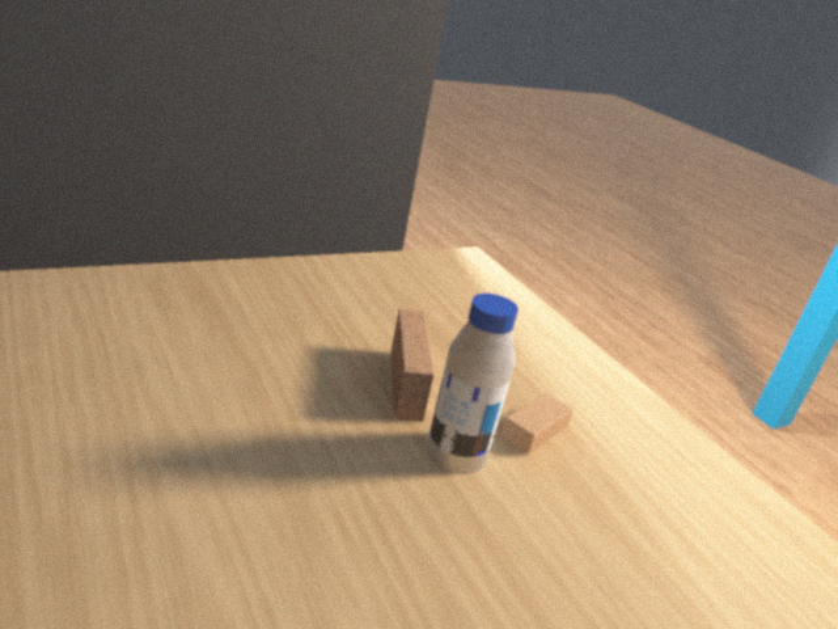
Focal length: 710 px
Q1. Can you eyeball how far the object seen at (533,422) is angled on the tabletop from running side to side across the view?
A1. 48°.

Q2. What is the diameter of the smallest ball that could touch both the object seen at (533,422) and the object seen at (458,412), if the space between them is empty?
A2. 0.8 inches.

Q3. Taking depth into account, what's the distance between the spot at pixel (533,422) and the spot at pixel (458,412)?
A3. 3.3 inches.

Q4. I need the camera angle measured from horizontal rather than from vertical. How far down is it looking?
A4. 28°.

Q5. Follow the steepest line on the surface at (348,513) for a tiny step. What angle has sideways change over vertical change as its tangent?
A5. 90°.

